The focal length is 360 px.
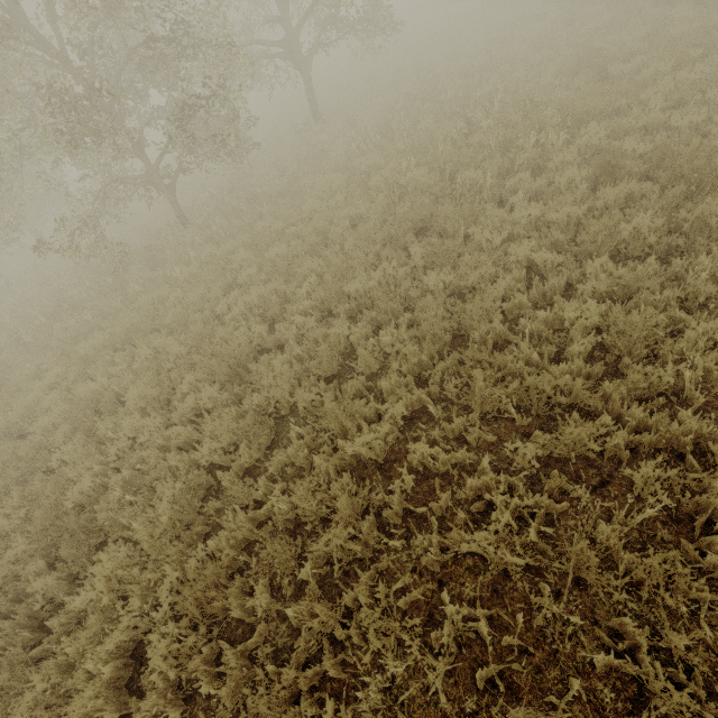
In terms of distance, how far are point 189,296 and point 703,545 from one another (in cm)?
944

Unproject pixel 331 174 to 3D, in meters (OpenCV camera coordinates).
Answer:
(-0.80, -5.35, 10.41)

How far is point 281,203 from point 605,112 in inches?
325

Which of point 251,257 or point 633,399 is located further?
point 251,257

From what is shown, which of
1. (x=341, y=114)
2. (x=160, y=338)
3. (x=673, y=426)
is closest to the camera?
(x=673, y=426)

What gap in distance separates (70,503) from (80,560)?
0.86m

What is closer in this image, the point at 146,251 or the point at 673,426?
the point at 673,426

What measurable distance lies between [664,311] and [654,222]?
201 cm

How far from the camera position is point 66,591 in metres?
4.65

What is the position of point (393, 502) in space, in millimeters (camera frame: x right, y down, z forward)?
(377, 1574, 3951)

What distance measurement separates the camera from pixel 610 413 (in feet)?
12.5

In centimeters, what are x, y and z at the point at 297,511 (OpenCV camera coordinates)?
(-69, 171, 405)

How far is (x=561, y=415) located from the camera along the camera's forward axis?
4.12 metres

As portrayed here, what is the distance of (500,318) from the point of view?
4.96 m

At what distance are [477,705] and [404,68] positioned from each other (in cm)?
2283

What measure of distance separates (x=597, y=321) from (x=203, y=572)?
5252 mm

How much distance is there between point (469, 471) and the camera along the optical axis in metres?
4.05

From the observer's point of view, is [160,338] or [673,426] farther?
[160,338]

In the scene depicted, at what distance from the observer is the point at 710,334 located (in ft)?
12.3

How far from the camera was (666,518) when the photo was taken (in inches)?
125

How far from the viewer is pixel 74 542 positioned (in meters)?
4.86

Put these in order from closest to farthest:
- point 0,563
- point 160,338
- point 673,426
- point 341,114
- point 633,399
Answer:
point 673,426
point 633,399
point 0,563
point 160,338
point 341,114

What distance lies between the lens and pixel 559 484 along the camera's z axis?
3469 mm
